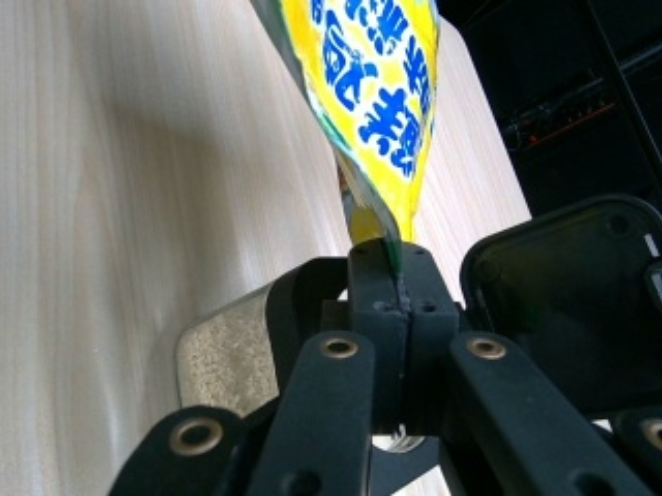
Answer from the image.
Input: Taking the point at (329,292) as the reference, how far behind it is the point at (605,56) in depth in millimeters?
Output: about 941 millimeters
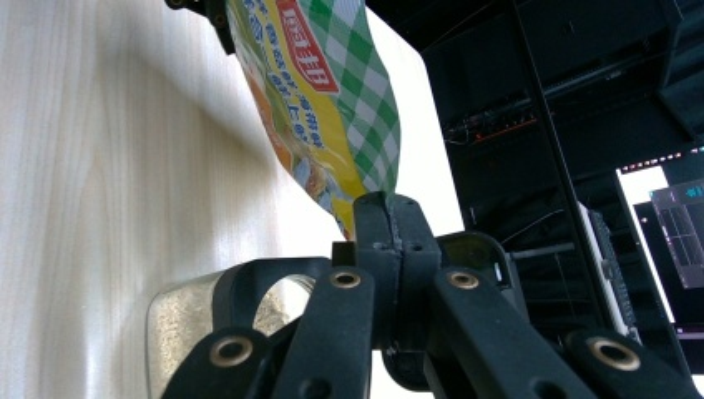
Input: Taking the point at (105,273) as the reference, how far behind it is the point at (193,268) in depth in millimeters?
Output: about 37 millimeters
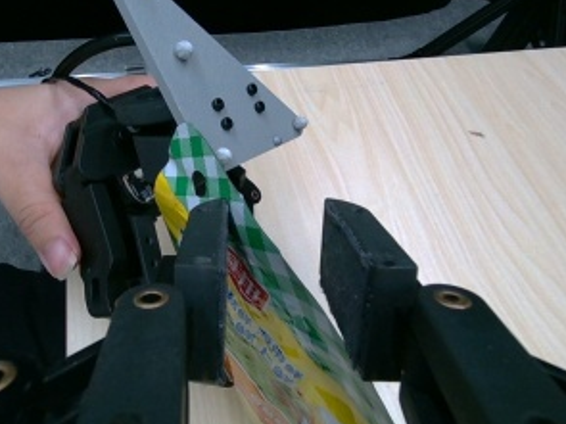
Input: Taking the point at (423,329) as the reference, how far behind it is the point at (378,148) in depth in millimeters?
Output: about 322 millimeters
